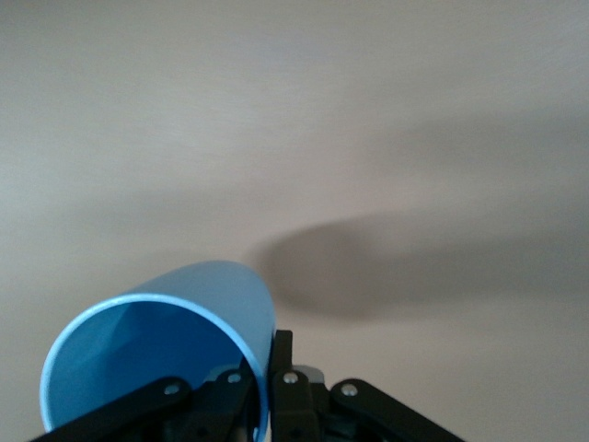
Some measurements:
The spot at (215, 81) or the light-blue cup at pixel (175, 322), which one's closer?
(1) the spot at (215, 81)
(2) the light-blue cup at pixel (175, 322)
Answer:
2
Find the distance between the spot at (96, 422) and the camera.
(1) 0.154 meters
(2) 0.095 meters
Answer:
2
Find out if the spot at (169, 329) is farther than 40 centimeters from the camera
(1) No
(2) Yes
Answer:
1
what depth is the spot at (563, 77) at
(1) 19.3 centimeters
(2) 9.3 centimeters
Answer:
1
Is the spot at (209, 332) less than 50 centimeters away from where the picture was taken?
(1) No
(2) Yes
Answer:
2
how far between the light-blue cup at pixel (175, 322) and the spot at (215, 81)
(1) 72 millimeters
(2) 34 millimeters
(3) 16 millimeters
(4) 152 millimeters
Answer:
4
